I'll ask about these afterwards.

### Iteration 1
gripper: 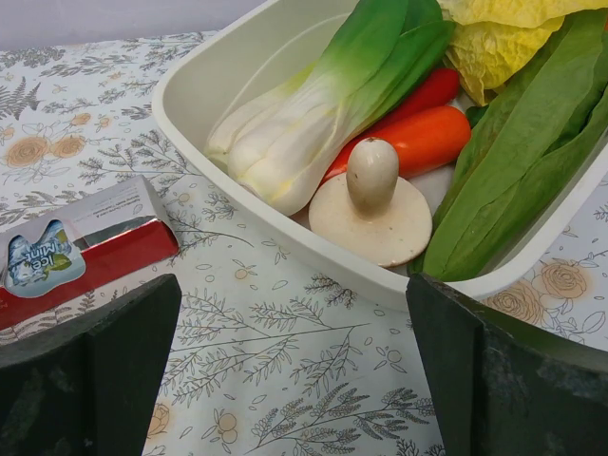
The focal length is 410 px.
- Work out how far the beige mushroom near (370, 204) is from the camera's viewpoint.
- 24.6 cm

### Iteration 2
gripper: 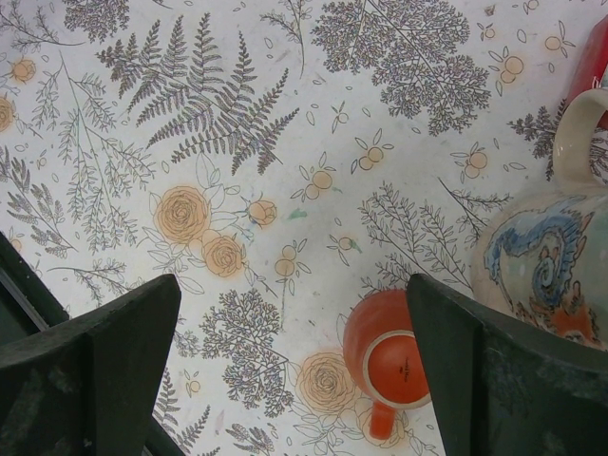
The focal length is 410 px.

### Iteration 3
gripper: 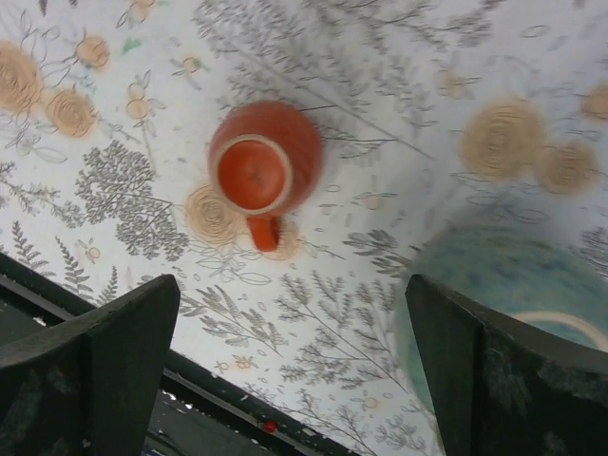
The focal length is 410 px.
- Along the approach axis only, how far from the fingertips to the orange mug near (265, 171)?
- 6.3 cm
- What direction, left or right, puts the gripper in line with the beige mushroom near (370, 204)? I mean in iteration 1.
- right
